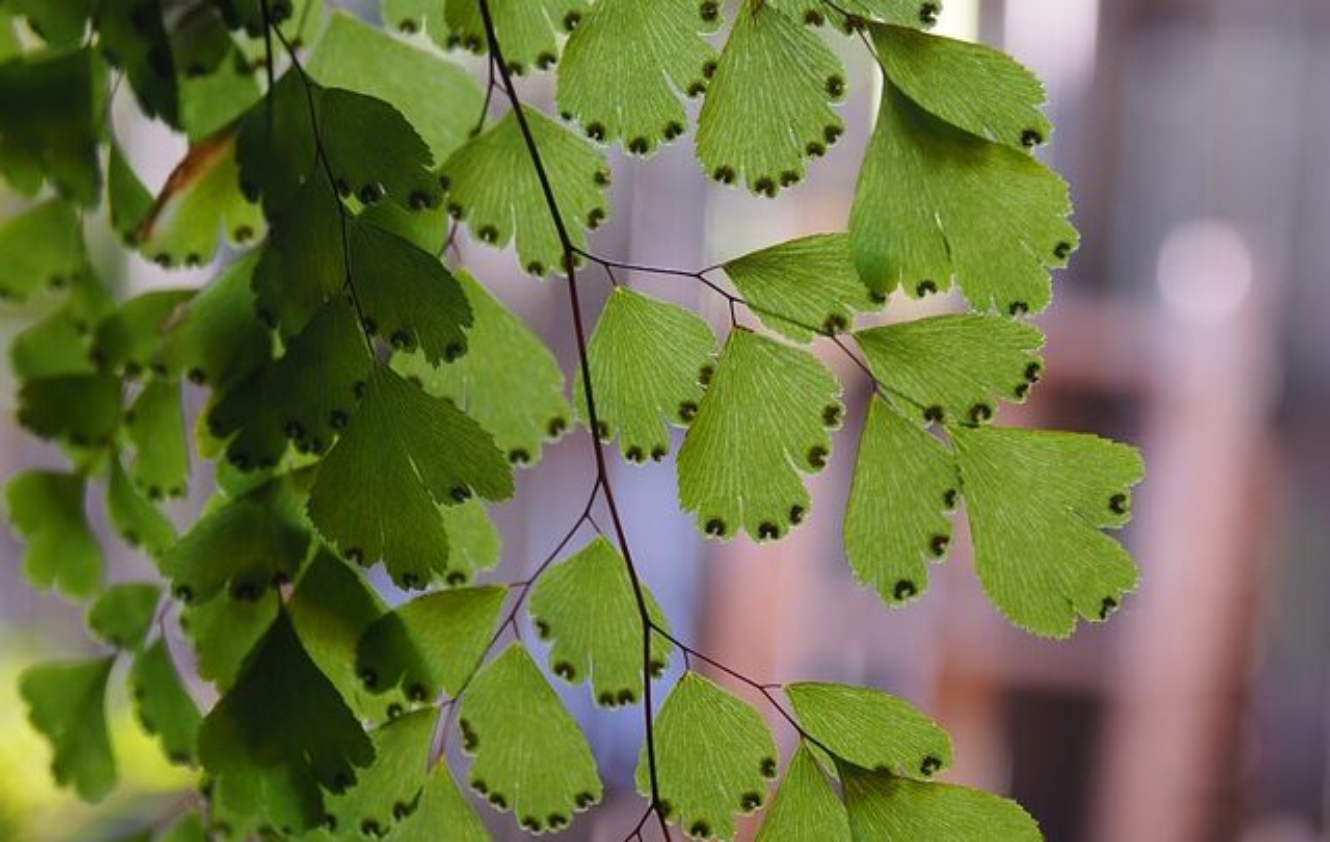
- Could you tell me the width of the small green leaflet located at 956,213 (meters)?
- Around 0.015 m
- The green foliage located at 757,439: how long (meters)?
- Around 0.014 m
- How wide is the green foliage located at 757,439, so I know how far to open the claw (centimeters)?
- Around 0.9 cm
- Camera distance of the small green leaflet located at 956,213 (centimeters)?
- Around 16.2 cm
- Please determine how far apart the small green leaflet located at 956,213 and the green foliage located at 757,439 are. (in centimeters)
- Around 2.1 cm
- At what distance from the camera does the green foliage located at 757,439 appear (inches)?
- Around 6.7 in
